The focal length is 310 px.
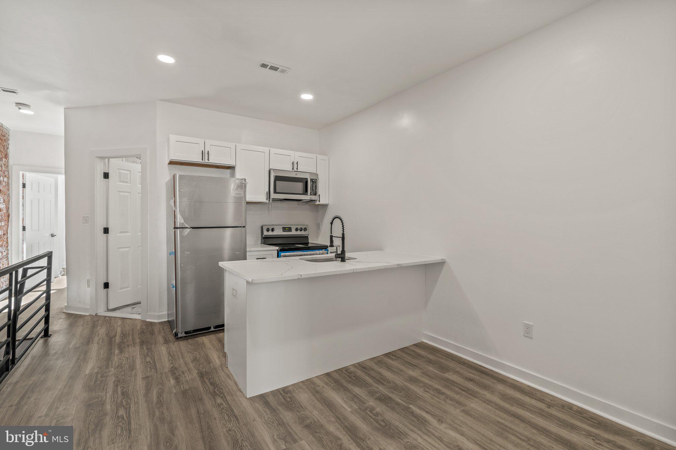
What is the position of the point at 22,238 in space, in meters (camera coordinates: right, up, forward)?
(-4.97, -0.21, 4.92)

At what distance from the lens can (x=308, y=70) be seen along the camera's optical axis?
294cm

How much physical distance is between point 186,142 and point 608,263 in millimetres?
4077

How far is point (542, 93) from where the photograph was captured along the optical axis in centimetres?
227

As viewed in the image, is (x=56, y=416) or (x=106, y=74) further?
(x=106, y=74)

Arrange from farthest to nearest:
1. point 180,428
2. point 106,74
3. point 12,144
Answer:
point 12,144
point 106,74
point 180,428

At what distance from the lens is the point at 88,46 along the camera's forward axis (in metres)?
2.52

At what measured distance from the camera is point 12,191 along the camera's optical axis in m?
4.77

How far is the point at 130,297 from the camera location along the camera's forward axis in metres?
4.32

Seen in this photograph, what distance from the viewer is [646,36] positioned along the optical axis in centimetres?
182

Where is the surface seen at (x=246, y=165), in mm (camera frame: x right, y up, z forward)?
(-1180, 768, 4031)

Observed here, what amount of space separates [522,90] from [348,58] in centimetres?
143

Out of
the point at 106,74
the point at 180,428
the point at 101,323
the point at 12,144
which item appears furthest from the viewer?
the point at 12,144

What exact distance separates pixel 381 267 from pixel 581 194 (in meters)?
1.47

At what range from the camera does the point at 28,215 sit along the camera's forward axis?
5008 millimetres

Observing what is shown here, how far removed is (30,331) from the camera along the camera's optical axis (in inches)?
108

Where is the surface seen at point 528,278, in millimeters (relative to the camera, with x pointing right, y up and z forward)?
(1443, -402, 2357)

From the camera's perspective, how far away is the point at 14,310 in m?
2.50

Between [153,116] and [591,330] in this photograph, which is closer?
[591,330]

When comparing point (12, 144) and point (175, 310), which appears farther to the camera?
point (12, 144)

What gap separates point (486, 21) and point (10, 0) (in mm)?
3115

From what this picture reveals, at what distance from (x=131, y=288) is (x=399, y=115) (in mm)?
4213

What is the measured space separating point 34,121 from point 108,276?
2568mm
